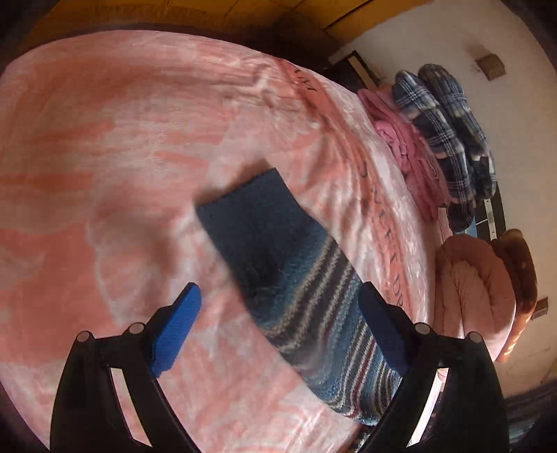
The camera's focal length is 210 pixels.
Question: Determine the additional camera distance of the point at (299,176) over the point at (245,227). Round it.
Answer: 6 centimetres

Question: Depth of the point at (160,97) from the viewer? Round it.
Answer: 15 centimetres

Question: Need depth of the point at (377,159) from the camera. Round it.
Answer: 45 centimetres

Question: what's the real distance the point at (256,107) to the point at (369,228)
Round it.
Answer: 24 centimetres

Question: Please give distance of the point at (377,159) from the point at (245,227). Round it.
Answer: 41 centimetres

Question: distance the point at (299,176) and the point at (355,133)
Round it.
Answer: 27 centimetres

